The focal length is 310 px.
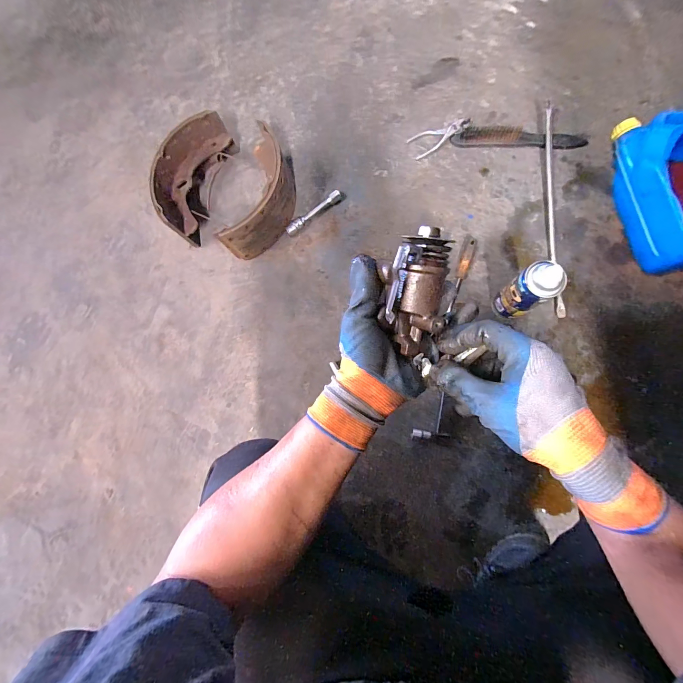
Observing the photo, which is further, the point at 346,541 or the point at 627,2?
the point at 627,2

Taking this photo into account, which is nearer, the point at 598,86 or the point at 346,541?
the point at 346,541

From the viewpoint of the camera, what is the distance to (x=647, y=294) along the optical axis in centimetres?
62.7

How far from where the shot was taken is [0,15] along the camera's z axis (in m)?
0.855

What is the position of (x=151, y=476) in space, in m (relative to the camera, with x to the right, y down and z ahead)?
(-0.417, 0.298, 0.691)

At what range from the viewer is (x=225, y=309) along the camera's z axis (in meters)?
0.718

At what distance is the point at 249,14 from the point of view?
2.752 feet

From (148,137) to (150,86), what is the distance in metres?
0.122

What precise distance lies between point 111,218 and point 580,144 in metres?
1.101

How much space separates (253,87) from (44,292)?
745 mm

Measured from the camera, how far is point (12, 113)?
86.2 cm

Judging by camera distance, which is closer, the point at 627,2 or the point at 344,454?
the point at 344,454

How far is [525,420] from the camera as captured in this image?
0.773 ft

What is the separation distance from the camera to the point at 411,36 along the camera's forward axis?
780 mm

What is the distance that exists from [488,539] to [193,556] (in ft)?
1.837

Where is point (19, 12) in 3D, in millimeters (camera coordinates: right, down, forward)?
(-870, -889, 848)

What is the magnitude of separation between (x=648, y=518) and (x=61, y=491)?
40.00 inches

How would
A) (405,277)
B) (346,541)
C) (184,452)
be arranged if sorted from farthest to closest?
(184,452) → (346,541) → (405,277)

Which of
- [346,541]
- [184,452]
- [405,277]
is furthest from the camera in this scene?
[184,452]

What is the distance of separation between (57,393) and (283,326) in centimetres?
57.2

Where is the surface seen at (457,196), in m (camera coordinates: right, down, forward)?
(0.259, -0.325, 0.702)

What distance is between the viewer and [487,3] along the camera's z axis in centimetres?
77.1

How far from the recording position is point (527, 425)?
23.5 cm
